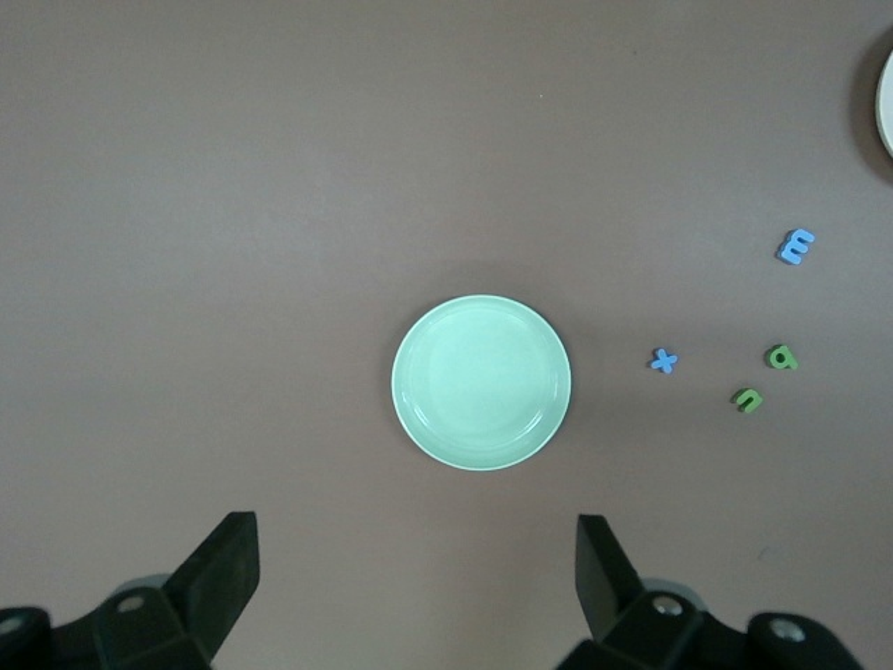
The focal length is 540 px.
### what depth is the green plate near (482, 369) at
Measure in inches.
24.5

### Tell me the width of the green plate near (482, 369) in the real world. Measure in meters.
0.199

